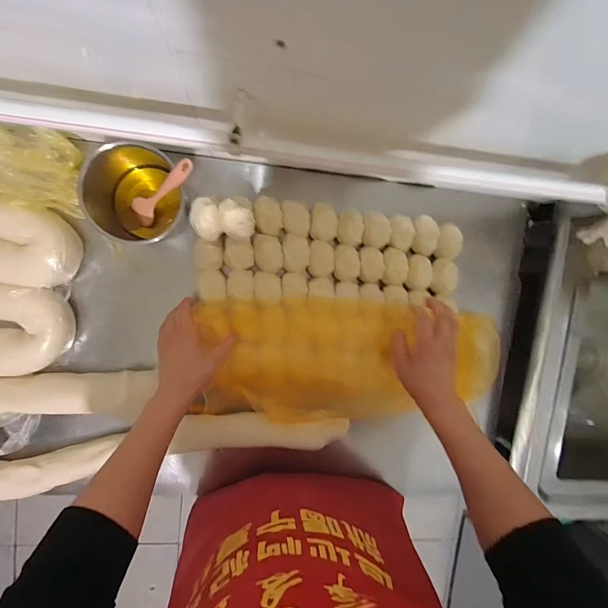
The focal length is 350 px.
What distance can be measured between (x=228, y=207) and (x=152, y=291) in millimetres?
237

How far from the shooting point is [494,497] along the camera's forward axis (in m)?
0.43

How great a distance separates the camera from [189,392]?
46.7 cm

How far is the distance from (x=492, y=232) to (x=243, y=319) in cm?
50.3

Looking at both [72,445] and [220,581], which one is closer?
[220,581]

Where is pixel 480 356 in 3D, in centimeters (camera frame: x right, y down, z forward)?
(32.9, 9.7, 64.9)

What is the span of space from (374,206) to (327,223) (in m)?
0.13

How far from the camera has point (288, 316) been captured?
0.59 metres

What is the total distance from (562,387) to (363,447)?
0.41 metres

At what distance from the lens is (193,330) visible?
0.51 m

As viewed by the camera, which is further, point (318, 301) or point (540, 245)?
point (540, 245)

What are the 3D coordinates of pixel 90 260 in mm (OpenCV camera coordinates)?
(-354, -72, 577)

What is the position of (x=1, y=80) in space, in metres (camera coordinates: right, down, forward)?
(-0.423, -0.313, 0.487)

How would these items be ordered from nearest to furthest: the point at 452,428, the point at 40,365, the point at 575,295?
1. the point at 452,428
2. the point at 40,365
3. the point at 575,295

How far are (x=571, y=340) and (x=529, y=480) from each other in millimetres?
269

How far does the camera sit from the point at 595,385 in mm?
828

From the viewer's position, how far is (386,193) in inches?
25.43

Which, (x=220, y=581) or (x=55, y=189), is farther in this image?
(x=55, y=189)

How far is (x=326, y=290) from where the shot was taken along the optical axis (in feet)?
1.94

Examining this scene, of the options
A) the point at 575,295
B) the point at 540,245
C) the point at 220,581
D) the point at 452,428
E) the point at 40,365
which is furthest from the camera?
the point at 540,245

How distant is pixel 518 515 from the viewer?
406 mm

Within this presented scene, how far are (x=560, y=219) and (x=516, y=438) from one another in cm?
42.1

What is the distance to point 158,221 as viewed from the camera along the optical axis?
577 millimetres
